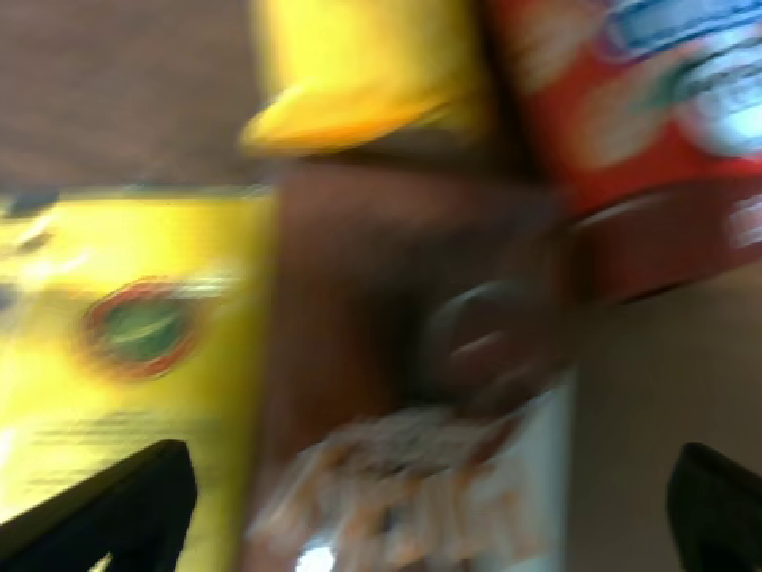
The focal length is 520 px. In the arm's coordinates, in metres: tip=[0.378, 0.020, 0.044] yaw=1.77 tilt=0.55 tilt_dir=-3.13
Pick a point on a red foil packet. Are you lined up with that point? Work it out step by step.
Red foil packet: pixel (711, 110)
Going straight down, the gripper lands at: (411, 441)
Gap right in the picture ≈ 0.067 m
Gap up in the picture ≈ 0.076 m
Picture right, in the arm's axes = (cos(yaw), sin(yaw)) = (cos(1.77), sin(1.77)) = (-0.198, 0.980)
Picture up, in the arm's axes = (-sin(yaw), cos(yaw)) = (-0.980, -0.198)
Move = gap right × picture right + gap up × picture up = 0.067 × (-0.198, 0.980) + 0.076 × (-0.980, -0.198) = (-0.088, 0.051) m
Target = tip + move = (0.378, 0.020) + (-0.088, 0.051) = (0.290, 0.071) m
Distance to move = √((-0.088)² + 0.051²) = 0.102 m
Lined up (within 0.02 m)? 0.102 ≥ 0.02, so no
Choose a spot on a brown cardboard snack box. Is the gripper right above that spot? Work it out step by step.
Brown cardboard snack box: pixel (384, 302)
Going straight down, the gripper lands at: (411, 441)
Gap right in the picture ≈ -0.006 m
Gap up in the picture ≈ 0.032 m
Picture right, in the arm's axes = (cos(yaw), sin(yaw)) = (cos(1.77), sin(1.77)) = (-0.198, 0.980)
Picture up, in the arm's axes = (-sin(yaw), cos(yaw)) = (-0.980, -0.198)
Move = gap right × picture right + gap up × picture up = -0.006 × (-0.198, 0.980) + 0.032 × (-0.980, -0.198) = (-0.030, -0.012) m
Target = tip + move = (0.378, 0.020) + (-0.030, -0.012) = (0.348, 0.008) m
Distance to move = √((-0.030)² + (-0.012)²) = 0.032 m
Lined up (within 0.02 m)? 0.032 ≥ 0.02, so no
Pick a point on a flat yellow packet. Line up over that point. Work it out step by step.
Flat yellow packet: pixel (75, 350)
Going straight down, the gripper lands at: (411, 441)
Gap right in the picture ≈ -0.079 m
Gap up in the picture ≈ 0.020 m
Picture right, in the arm's axes = (cos(yaw), sin(yaw)) = (cos(1.77), sin(1.77)) = (-0.198, 0.980)
Picture up, in the arm's axes = (-sin(yaw), cos(yaw)) = (-0.980, -0.198)
Move = gap right × picture right + gap up × picture up = -0.079 × (-0.198, 0.980) + 0.020 × (-0.980, -0.198) = (-0.004, -0.081) m
Target = tip + move = (0.378, 0.020) + (-0.004, -0.081) = (0.374, -0.061) m
Distance to move = √((-0.004)² + (-0.081)²) = 0.081 m
Already lined up (within 0.02 m)? 0.081 ≥ 0.02, so no
